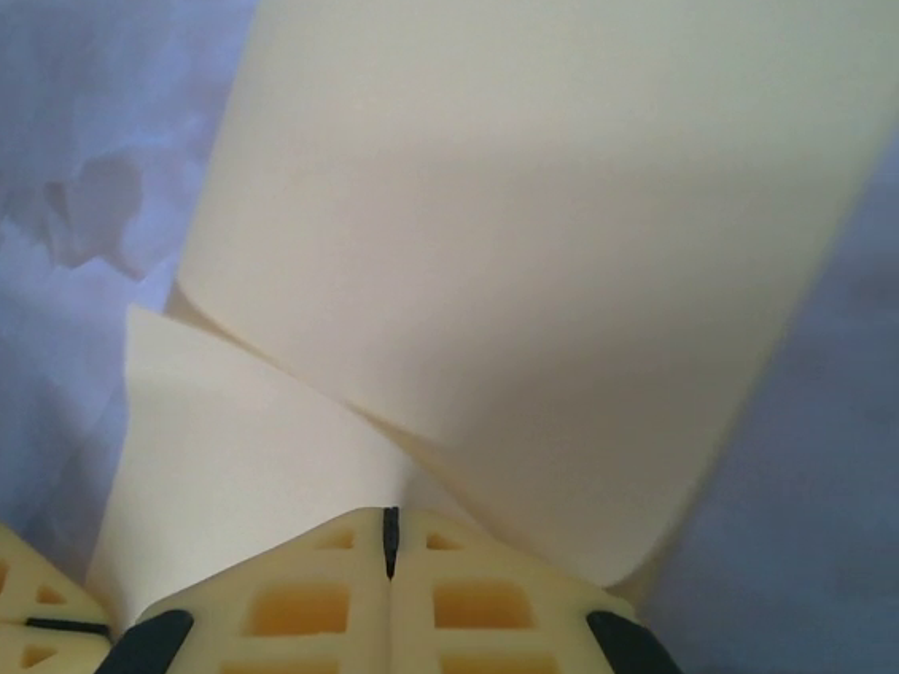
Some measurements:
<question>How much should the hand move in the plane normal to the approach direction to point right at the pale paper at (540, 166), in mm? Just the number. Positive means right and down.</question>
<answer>[20, -52]</answer>
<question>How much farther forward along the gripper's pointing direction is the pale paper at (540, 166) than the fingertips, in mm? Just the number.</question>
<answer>17</answer>
